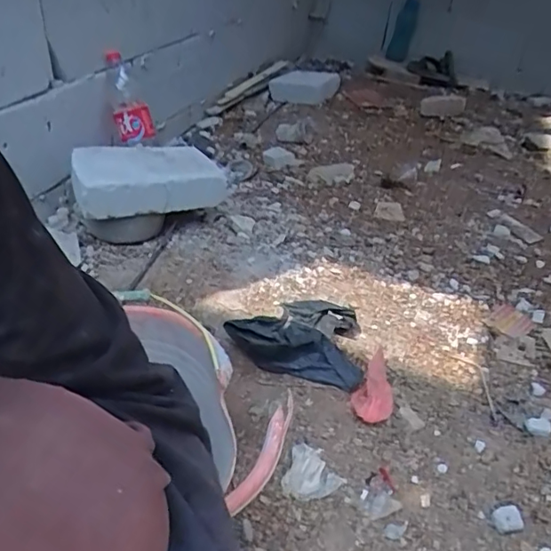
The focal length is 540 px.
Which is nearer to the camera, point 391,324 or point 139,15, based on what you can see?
point 391,324

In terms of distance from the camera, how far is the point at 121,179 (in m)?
1.045

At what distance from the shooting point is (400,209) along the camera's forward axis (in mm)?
1277

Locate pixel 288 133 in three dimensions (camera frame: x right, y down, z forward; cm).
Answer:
(3.9, -42.9, 164.6)

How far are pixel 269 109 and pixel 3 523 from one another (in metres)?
1.749

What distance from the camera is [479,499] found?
698mm

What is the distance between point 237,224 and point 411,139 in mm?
788

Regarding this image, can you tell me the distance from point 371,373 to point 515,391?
0.233 metres

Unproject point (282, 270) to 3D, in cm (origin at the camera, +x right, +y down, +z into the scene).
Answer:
(1.3, -1.0, 106.8)

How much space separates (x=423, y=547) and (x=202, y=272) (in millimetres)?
596

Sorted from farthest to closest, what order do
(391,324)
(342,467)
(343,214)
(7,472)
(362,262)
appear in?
(343,214) > (362,262) > (391,324) > (342,467) > (7,472)

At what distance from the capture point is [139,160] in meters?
1.122

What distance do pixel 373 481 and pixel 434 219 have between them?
70.3 centimetres

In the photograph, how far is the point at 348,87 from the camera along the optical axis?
1.999 m

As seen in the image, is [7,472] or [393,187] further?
[393,187]

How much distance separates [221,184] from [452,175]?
2.186ft

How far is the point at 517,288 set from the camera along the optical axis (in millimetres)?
1070

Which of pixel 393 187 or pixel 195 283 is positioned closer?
pixel 195 283

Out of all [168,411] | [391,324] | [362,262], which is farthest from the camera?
[362,262]

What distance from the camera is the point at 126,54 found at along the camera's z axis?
1.260 meters

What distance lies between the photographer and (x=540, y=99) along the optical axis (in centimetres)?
207.9

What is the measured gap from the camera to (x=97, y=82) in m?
1.189

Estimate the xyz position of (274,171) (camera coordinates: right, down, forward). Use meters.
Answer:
(-0.003, -0.264, 1.387)
